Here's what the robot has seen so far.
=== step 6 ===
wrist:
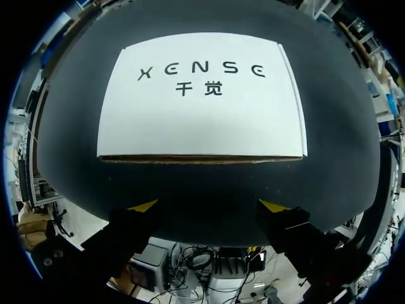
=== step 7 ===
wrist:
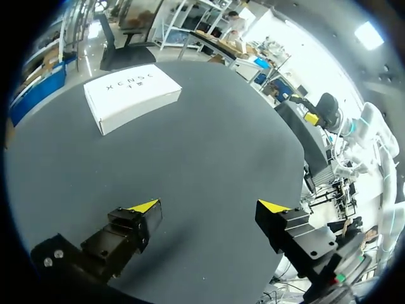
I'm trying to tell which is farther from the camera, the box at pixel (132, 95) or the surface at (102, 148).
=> the box at pixel (132, 95)
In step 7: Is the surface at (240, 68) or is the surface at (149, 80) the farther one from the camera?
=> the surface at (240, 68)
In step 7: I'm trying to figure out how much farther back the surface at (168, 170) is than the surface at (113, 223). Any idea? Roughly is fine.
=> roughly 6 inches
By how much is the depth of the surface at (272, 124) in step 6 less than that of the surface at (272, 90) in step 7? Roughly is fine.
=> 117 inches
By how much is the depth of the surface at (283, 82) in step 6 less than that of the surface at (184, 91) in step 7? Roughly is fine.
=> 10 inches
